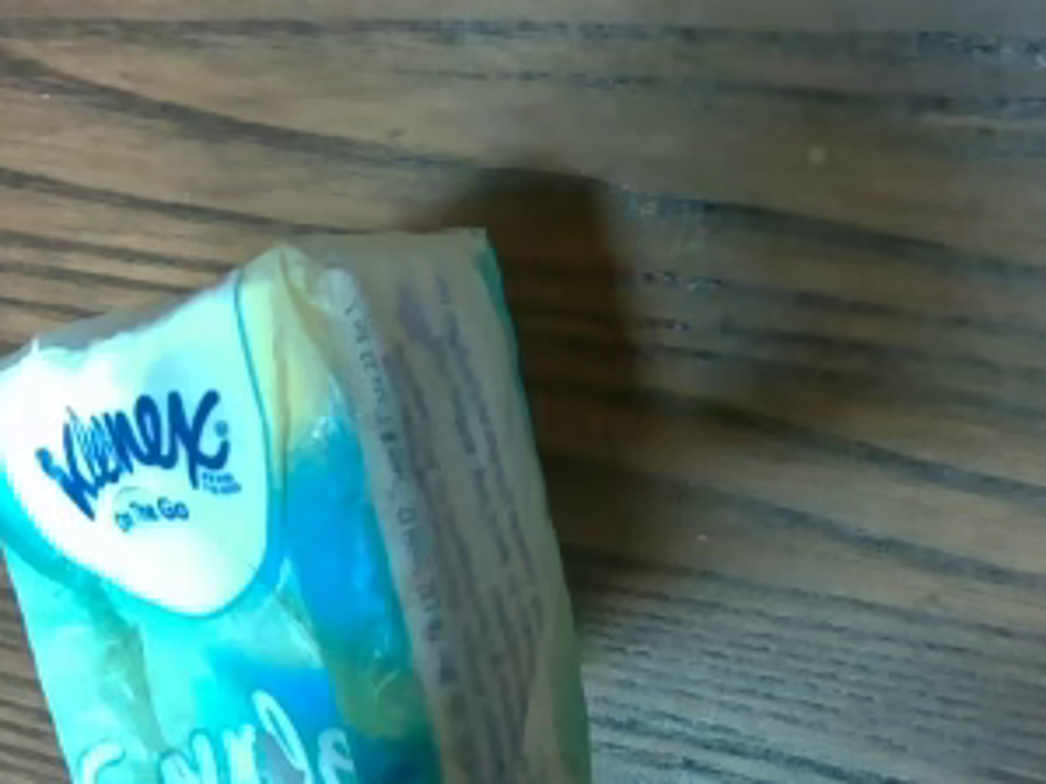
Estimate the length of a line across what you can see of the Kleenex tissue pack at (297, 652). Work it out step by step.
Physical span ~ 4.7 cm
Edge pixels: (58, 731), (557, 567)
Apparent span = sqrt((557 - 58)**2 + (731 - 567)**2) = 525 px
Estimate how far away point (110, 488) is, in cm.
8.9
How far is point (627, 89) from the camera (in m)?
0.119
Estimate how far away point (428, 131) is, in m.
0.125
